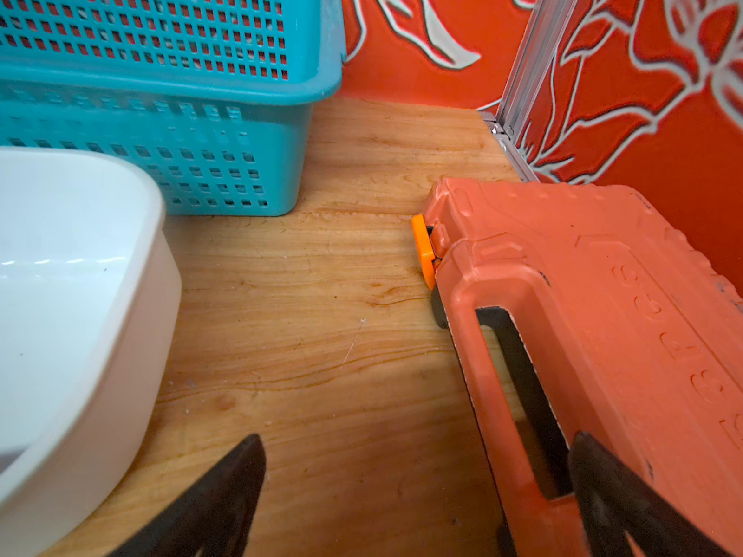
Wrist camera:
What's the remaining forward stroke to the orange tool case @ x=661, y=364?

57 millimetres along the approach axis.

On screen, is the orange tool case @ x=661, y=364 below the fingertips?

No.

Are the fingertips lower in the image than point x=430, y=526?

No.

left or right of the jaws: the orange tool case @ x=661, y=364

Right for the orange tool case @ x=661, y=364.

